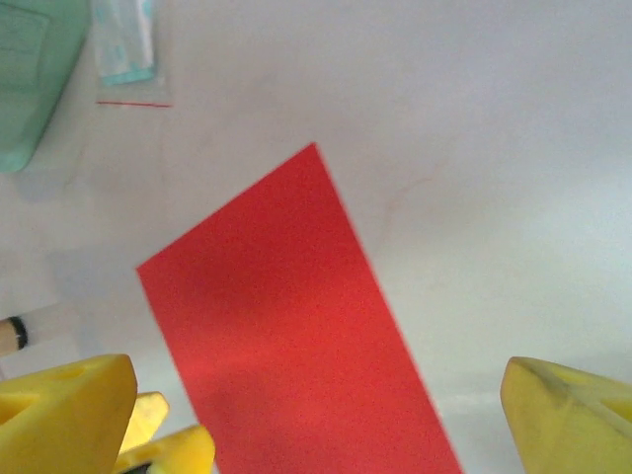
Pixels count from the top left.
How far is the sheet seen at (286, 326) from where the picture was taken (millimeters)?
Around 220 mm
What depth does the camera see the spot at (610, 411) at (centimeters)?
Around 6.7 cm
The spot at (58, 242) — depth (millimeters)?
Around 377 mm
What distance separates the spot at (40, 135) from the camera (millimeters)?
Around 346 mm
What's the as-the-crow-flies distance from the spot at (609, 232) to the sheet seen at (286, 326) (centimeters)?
Around 15.6 cm
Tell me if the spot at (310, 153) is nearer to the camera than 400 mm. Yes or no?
Yes
